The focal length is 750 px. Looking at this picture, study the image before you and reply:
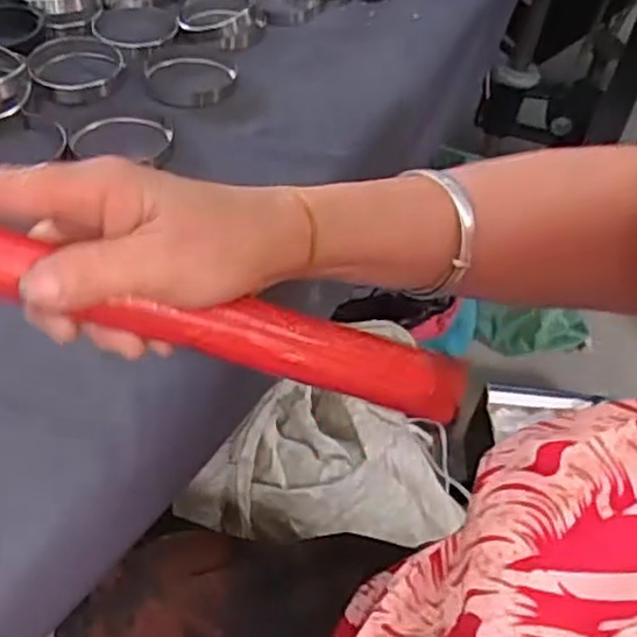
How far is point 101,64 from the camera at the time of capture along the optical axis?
0.577 meters

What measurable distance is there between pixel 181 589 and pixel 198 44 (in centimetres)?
41.4

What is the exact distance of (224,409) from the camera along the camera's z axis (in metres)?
0.462

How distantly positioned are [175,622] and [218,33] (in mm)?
438

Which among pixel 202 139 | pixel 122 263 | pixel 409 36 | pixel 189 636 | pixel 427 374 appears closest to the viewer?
pixel 122 263

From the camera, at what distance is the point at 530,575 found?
254mm

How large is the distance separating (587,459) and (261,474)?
368 mm

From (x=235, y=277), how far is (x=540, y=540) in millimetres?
140

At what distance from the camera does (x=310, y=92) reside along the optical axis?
575mm

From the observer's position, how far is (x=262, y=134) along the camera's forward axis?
533 mm

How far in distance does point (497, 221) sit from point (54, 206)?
20.4cm

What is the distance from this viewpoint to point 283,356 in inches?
12.73

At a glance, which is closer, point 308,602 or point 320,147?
point 308,602

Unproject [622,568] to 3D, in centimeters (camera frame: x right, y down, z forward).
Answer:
(8.1, 6.8, 22.7)

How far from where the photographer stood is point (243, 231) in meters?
0.298

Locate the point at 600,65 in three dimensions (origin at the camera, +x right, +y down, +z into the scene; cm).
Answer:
(39.5, -36.4, 114.8)

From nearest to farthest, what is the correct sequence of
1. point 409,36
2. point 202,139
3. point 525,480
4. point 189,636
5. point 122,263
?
1. point 122,263
2. point 525,480
3. point 189,636
4. point 202,139
5. point 409,36

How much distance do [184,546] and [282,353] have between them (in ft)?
0.559

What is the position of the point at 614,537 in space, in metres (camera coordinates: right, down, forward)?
(0.082, 0.062, 0.234)

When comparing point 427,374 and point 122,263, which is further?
point 427,374

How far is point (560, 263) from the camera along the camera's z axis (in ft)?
1.263

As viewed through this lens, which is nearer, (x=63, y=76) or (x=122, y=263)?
(x=122, y=263)

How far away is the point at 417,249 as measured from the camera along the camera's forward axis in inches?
13.52
